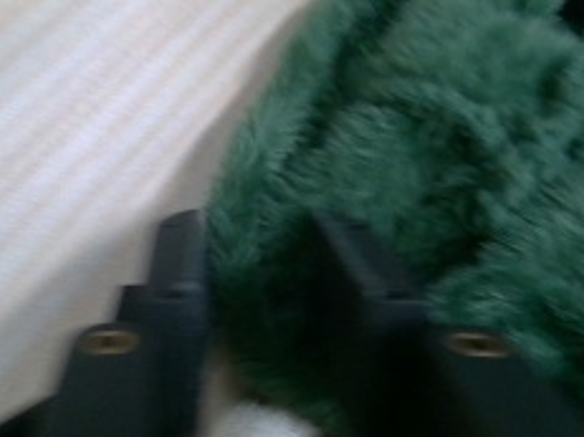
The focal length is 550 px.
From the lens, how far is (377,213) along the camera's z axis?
0.103 metres

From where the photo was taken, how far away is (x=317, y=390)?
95 millimetres

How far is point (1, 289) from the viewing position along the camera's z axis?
98 mm

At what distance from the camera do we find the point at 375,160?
0.339ft

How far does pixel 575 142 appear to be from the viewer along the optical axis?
108 millimetres

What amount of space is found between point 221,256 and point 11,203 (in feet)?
0.148

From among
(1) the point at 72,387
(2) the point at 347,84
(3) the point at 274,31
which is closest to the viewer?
(1) the point at 72,387

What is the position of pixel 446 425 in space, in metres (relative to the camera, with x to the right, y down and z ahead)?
(0.017, 0.023, 0.065)

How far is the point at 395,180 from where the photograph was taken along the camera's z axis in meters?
0.104

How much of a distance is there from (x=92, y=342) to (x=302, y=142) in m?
0.058

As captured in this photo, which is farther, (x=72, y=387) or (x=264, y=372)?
(x=264, y=372)

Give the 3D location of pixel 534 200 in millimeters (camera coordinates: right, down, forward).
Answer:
(41, -3, 102)

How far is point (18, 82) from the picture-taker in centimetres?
11.1

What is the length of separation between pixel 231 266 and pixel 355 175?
1.11 inches

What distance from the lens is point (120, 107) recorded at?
118 mm

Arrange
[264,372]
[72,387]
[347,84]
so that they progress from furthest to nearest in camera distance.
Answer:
[347,84]
[264,372]
[72,387]

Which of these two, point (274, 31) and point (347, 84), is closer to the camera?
point (347, 84)

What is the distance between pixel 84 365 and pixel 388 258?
0.154 ft

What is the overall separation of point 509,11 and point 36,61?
9.8cm

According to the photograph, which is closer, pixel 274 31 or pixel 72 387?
pixel 72 387

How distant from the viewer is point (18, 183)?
10.5 cm

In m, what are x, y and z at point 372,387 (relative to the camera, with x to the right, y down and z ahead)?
(0.011, 0.023, 0.077)

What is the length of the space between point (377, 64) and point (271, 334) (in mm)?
58
